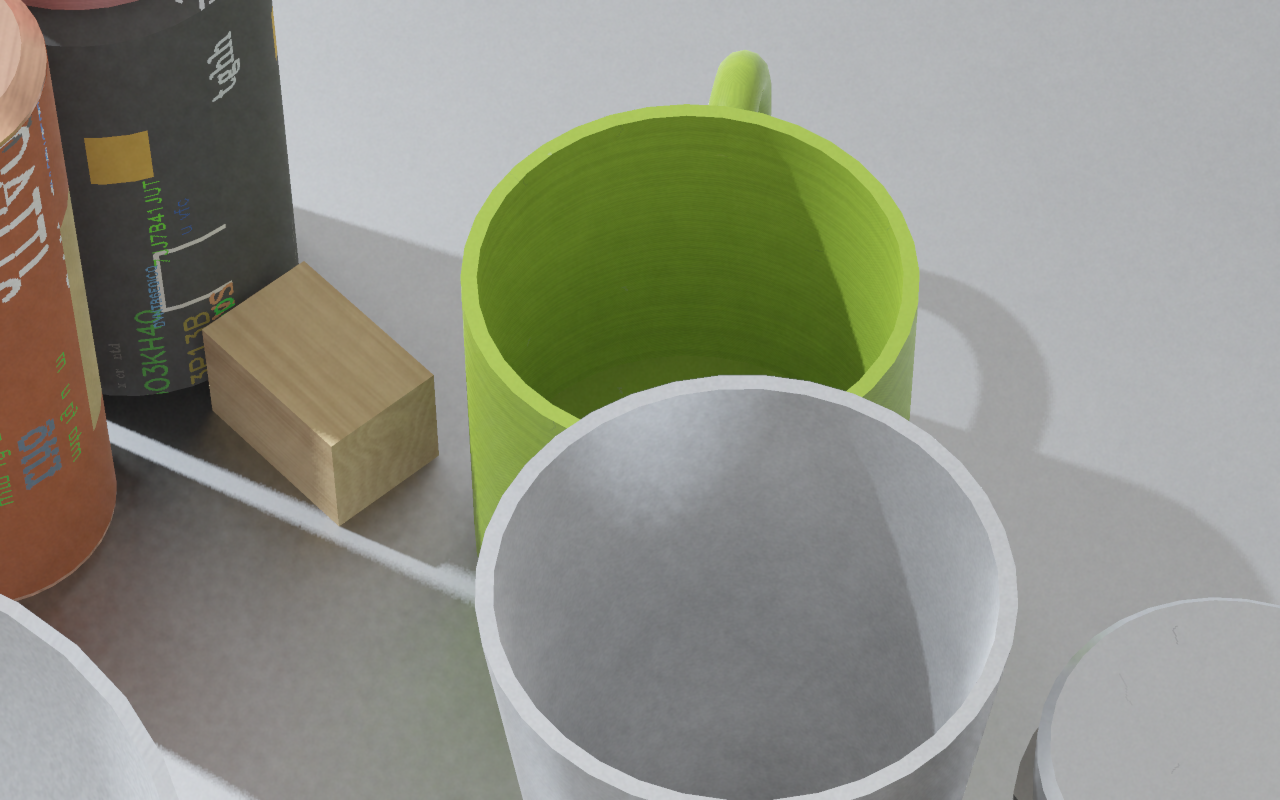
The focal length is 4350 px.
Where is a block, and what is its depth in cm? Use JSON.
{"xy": [321, 392], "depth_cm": 85.3}
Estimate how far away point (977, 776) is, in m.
0.828
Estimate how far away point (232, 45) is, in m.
0.818
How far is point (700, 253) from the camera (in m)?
0.861
